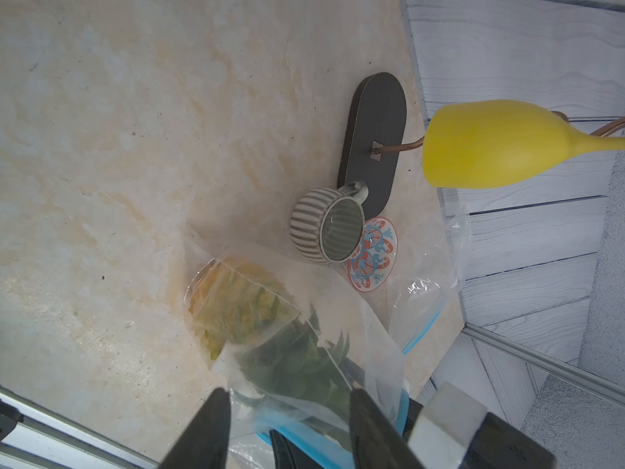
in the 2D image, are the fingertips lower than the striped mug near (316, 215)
yes
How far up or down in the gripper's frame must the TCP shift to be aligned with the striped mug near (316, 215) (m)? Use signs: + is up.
-0.030
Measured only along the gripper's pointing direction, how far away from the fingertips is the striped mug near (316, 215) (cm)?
25.8
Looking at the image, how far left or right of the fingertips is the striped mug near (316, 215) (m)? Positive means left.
-0.045
